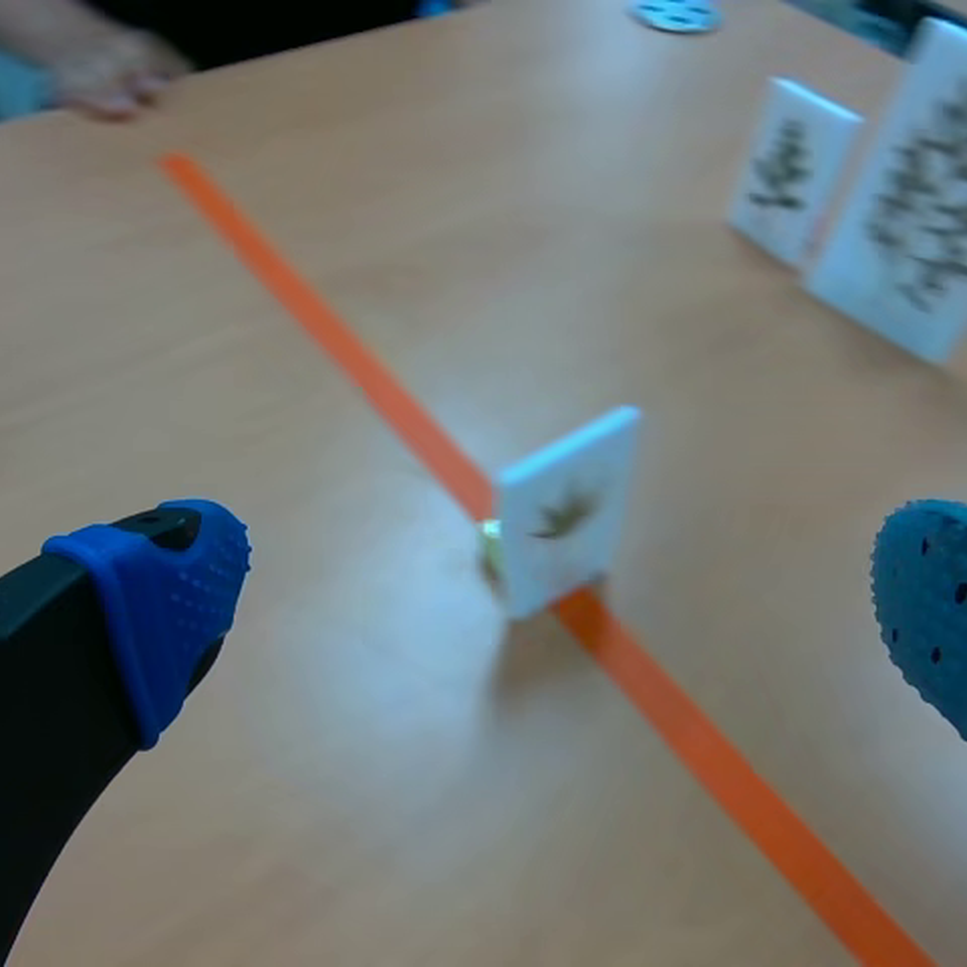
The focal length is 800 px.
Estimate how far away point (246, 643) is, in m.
0.307
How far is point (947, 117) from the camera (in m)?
0.369
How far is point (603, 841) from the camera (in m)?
0.274
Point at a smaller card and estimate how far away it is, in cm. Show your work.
Location: (798, 156)
Edges: (763, 248), (817, 96)
Size in pixels = √((817 - 763)² + (248 - 96)²) = 161 px
Actual size ≈ 9.0 cm
Depth = focal length × actual size / size in pixels = 800 × 9.0 / 161 = 44.7 cm
